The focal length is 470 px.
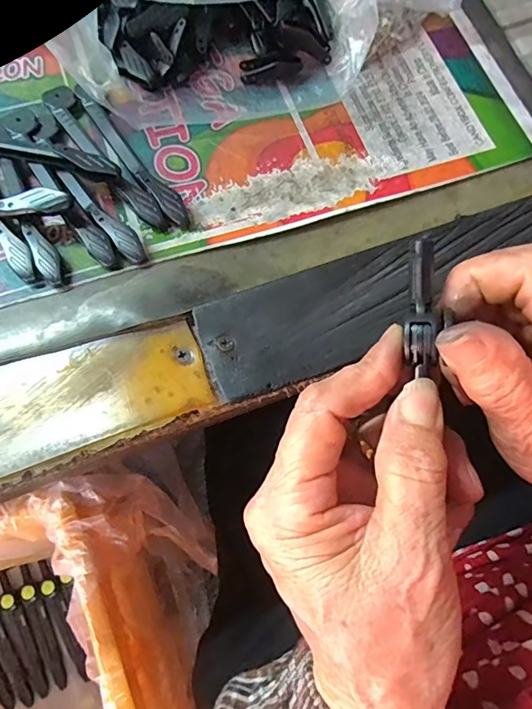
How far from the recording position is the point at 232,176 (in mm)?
256

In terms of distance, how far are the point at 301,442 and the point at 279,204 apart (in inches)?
5.74

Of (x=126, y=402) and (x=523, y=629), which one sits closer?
(x=126, y=402)

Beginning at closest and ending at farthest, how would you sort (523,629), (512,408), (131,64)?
(512,408) → (523,629) → (131,64)

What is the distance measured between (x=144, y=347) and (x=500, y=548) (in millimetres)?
250

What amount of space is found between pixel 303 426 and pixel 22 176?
19.9 cm

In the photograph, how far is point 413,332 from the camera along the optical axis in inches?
6.35

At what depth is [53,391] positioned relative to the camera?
0.21 m

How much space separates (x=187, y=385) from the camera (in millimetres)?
219

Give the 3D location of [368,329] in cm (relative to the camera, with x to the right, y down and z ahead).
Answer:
(4.8, -1.2, 22.2)

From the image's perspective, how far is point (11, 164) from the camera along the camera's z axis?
0.24m

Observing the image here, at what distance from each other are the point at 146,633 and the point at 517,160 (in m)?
0.47

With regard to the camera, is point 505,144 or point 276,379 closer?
point 276,379

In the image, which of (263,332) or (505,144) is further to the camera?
(505,144)

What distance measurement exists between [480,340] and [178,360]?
0.13 meters

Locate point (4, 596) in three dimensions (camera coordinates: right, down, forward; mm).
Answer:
(-278, 258, 505)

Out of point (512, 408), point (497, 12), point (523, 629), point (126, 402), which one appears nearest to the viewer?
point (512, 408)

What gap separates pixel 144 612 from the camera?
1.439 ft

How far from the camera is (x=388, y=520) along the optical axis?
0.15m

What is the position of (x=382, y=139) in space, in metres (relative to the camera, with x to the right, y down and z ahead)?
(0.066, -0.121, 0.268)

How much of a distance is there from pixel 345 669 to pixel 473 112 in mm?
288

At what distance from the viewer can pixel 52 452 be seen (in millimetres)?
200

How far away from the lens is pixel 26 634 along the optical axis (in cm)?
49.8
